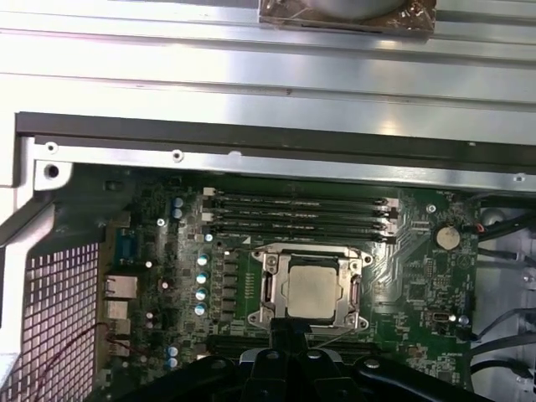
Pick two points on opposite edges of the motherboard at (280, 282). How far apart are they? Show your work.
Real size ≈ 30.9 cm
Opposite edges: (104, 275), (473, 290)
Apparent size = √((473 − 104)² + (290 − 275)²) = 369 px
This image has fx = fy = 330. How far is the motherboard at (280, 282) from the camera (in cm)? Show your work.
Distance from the camera = focal length × real size ÷ apparent size = 330 × 30.9 ÷ 369 = 27.6 cm
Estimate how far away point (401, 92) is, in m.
0.308
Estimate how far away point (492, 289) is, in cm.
30.3
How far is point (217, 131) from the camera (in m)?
0.132
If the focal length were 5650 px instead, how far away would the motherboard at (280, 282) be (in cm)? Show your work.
Distance from the camera = focal length × real size ÷ apparent size = 5650 × 30.9 ÷ 369 = 473.1 cm
